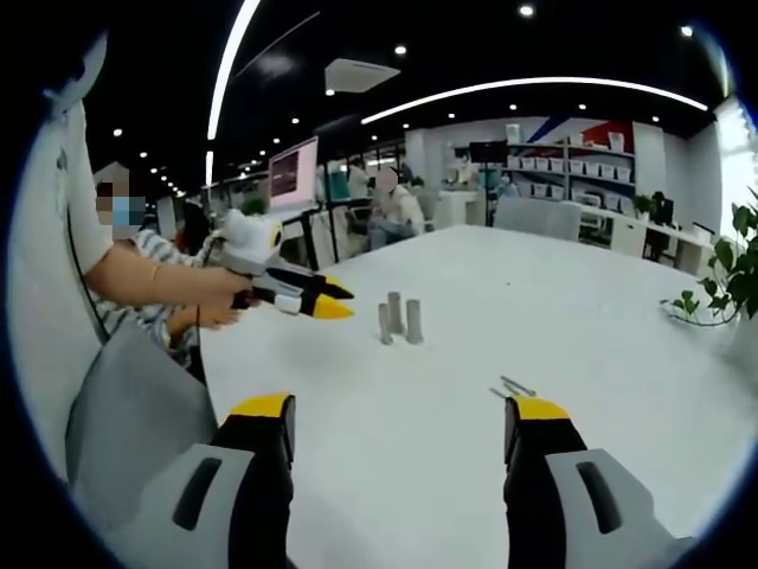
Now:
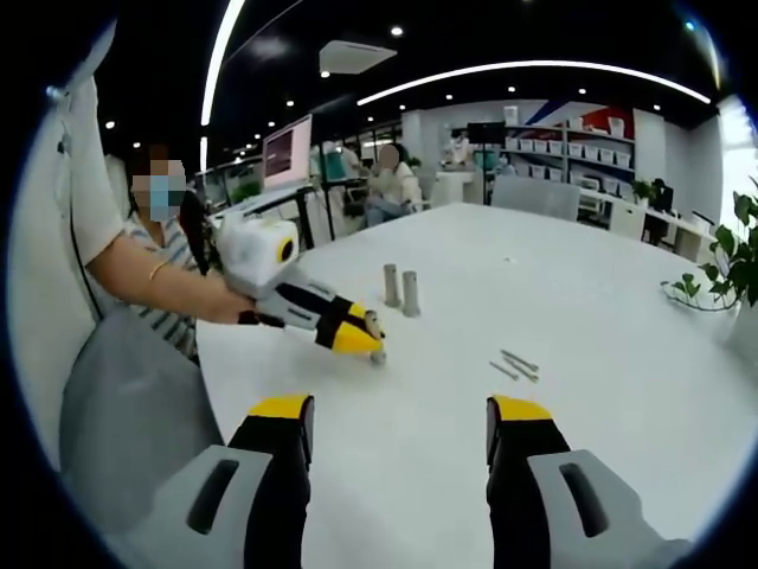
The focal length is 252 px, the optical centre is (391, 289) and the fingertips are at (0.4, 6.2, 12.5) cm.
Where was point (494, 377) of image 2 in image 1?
[494, 402]
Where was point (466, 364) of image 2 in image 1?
[466, 390]
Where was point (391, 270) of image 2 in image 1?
[395, 298]
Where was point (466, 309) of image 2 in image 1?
[467, 335]
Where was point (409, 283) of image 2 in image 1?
[412, 311]
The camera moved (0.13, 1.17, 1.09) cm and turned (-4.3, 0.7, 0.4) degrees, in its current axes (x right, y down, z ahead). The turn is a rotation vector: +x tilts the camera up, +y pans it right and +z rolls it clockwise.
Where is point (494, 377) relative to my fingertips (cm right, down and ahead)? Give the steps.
In image 1: (494, 402)
Lens distortion: too large to triangulate
Estimated depth ≈ 24.4 cm
Right of the camera ≈ 11.2 cm
Down from the camera ≈ 9.5 cm
From the fingertips = (right, down, depth) - fingertips = (11.2, 9.5, 24.4) - (0.4, 6.2, 12.5) = (10.8, 3.3, 11.9) cm
Would closing now pinch that exact spot? no
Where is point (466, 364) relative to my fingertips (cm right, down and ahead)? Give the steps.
In image 1: (466, 390)
Lens distortion: small
Corrected for the turn = (466, 390) rotated by (4.3, -0.7, -0.4) degrees = (461, 368)
Disparity in x = 461 - 466 = -5 px, too small to triangulate
Estimated depth ≈ 26.7 cm
Right of the camera ≈ 8.4 cm
Down from the camera ≈ 8.5 cm
From the fingertips = (right, down, depth) - fingertips = (8.4, 8.5, 26.7) - (0.4, 6.2, 12.5) = (8.0, 2.3, 14.2) cm
Would closing now pinch that exact spot? no
